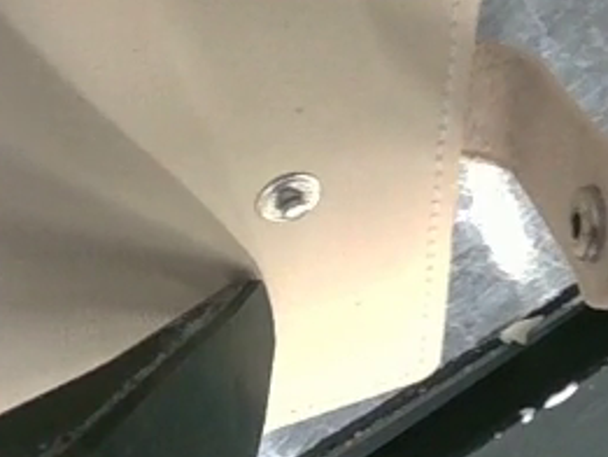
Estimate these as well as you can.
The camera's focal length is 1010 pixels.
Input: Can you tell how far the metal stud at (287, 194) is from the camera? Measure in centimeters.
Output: 13.9 cm.
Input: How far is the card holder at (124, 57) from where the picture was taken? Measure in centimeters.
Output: 11.6 cm.
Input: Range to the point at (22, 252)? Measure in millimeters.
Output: 130 mm.
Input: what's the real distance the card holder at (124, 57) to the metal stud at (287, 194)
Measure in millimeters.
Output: 32 mm.
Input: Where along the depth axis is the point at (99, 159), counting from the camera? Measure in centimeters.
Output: 12.4 cm.
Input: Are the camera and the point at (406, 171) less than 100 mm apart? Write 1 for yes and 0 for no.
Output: 0
